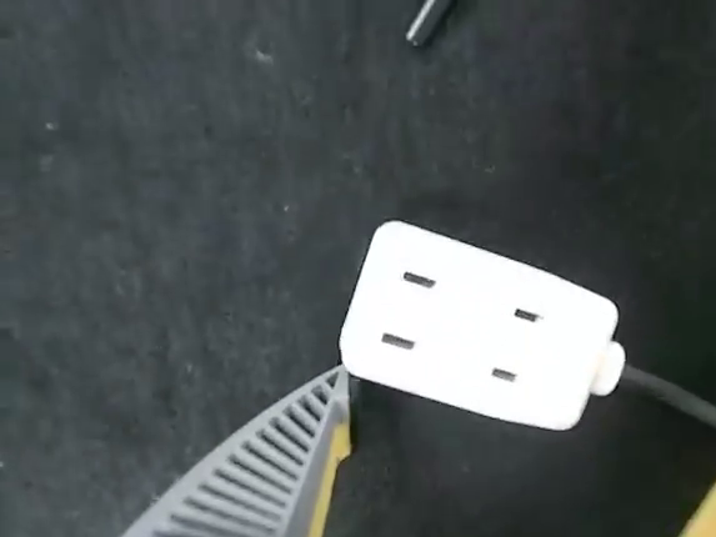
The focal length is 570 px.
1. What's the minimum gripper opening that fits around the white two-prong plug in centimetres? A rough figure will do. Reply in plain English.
The white two-prong plug has a width of 3 cm.
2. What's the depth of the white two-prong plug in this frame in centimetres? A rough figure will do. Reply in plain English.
The range from the camera to the white two-prong plug is 10 cm.
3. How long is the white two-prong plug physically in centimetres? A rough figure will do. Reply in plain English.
The estimate for the length of the white two-prong plug is 6 cm.
